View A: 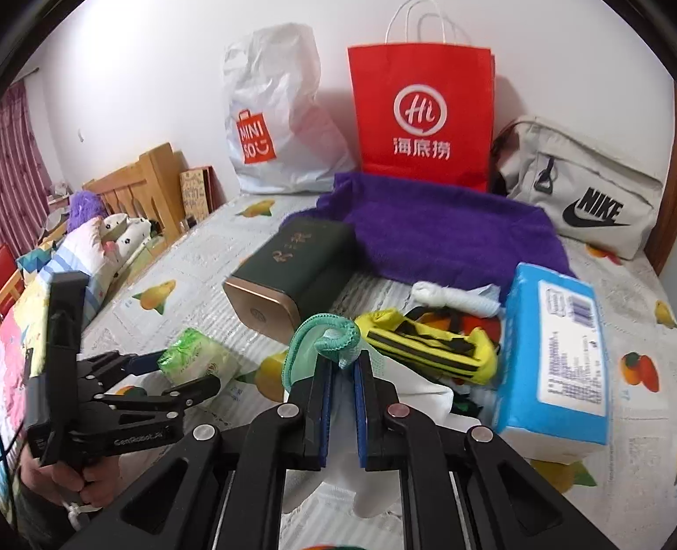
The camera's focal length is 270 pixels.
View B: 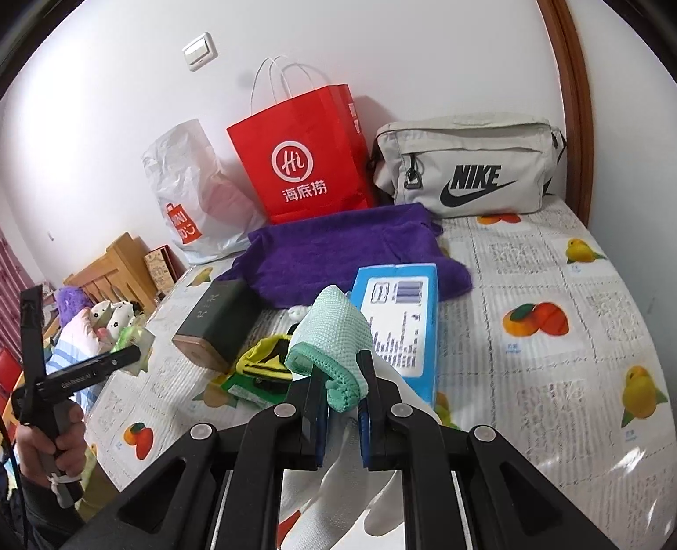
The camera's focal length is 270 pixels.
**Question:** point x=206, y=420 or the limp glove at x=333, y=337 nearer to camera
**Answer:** the limp glove at x=333, y=337

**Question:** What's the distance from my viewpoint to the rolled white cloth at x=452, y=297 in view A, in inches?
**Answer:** approx. 9.2 inches

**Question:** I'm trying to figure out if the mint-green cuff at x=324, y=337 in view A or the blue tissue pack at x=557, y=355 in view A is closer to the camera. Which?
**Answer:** the mint-green cuff

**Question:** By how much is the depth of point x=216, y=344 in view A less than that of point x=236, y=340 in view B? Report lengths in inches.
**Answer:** 4.7 inches

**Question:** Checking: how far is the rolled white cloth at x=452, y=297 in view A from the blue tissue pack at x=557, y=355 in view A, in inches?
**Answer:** approx. 4.4 inches

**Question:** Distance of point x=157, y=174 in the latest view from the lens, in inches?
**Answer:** approx. 18.0 inches

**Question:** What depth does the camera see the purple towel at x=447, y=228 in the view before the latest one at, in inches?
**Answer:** approx. 14.3 inches

